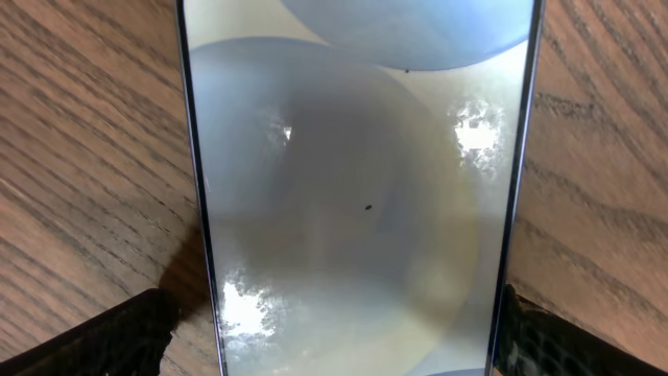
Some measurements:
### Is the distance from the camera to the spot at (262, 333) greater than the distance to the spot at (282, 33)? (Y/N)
Y

